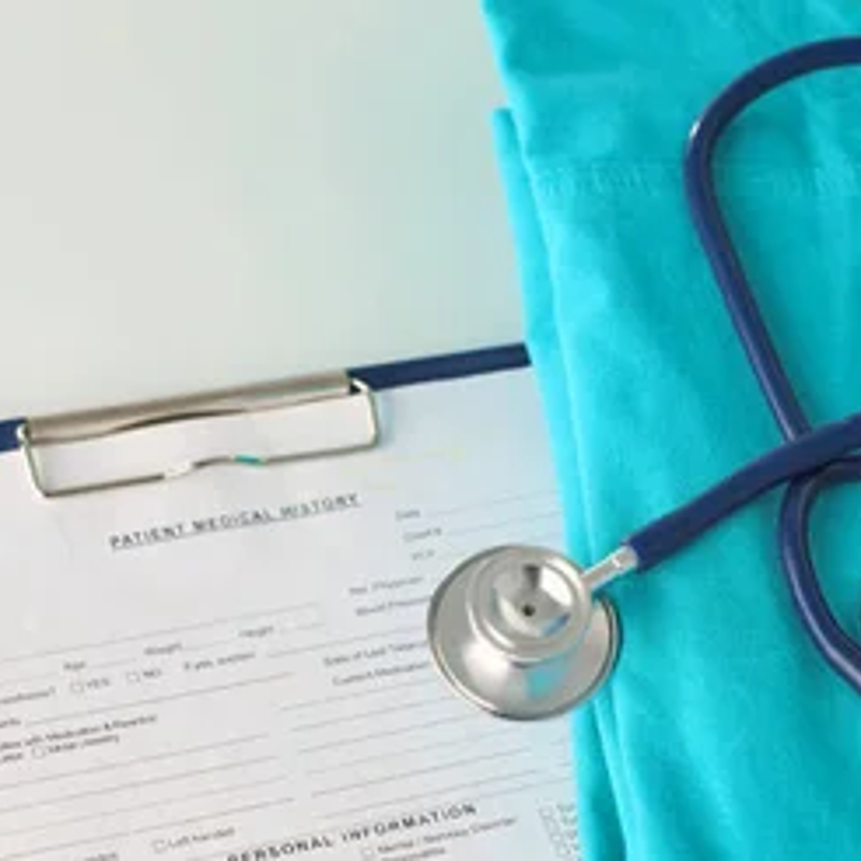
How wide do my fingers need to spread to hold the stethoscope chest piece? Round it.
4 cm.
I'd like the distance from the camera to the metal clip on clipboard. Round it.
85 cm.
Could you estimate how far the stethoscope chest piece is from the camera? Round it.
77 cm.
The metal clip on clipboard length? Round it.
9 cm.
